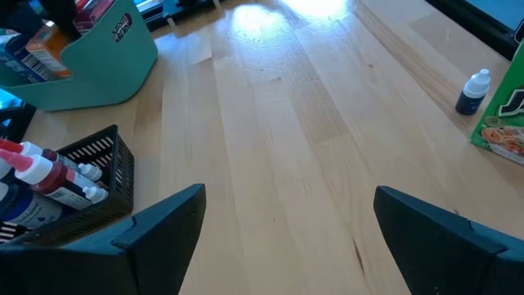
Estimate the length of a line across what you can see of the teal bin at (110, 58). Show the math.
Real size ≈ 25.5 cm
Edges: (28, 103), (150, 33)
Size in the image = √((150 - 28)² + (103 - 33)²) = 141 px
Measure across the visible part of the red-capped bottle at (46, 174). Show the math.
Real size ≈ 3.5 cm
Edges: (39, 193), (52, 161)
Size in the image = √((52 - 39)² + (193 - 161)²) = 35 px
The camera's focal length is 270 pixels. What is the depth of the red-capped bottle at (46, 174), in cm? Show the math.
Distance from the camera = focal length · real size / size in the image = 270 · 3.5 / 35 = 27.0 cm
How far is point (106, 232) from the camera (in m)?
0.066
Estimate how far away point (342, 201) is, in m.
0.250
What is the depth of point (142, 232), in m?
0.065
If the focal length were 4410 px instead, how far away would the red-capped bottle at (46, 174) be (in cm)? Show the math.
Distance from the camera = focal length · real size / size in the image = 4410 · 3.5 / 35 = 441.0 cm
